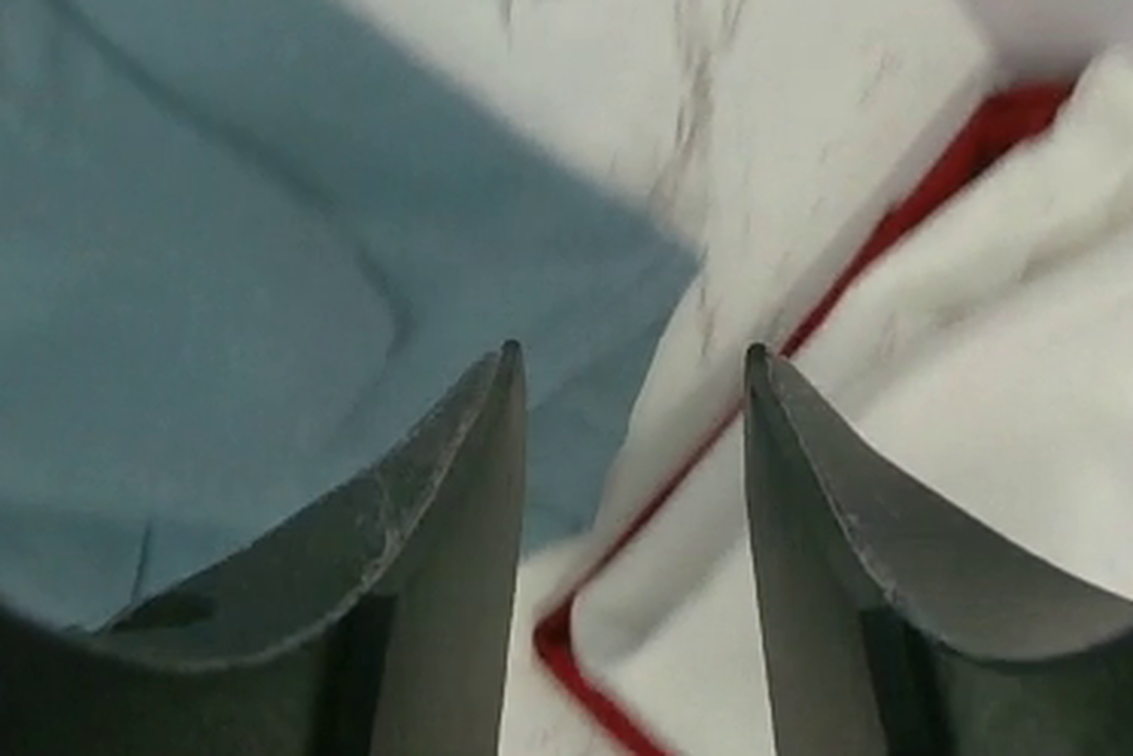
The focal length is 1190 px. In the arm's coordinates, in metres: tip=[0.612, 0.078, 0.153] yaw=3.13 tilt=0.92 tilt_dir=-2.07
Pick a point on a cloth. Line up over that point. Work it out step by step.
Cloth: pixel (89, 244)
Where the gripper would land: (317, 269)
Gap right in the picture: about -0.045 m
Gap up in the picture: about 0.007 m
Picture right, in the arm's axes = (cos(yaw), sin(yaw)) = (cos(3.13), sin(3.13)) = (-1.000, 0.012)
Picture up, in the arm's axes = (-sin(yaw), cos(yaw)) = (-0.012, -1.000)
Move = gap right * picture right + gap up * picture up = -0.045 * (-1.000, 0.012) + 0.007 * (-0.012, -1.000) = (0.045, -0.008) m
Goal = tip + move = (0.612, 0.078) + (0.045, -0.008) = (0.657, 0.070) m
Distance to move = sqrt(0.045^2 + (-0.008)^2) = 0.046 m
Lined up to begin with (within 0.02 m)? 0.046 >= 0.02, so no
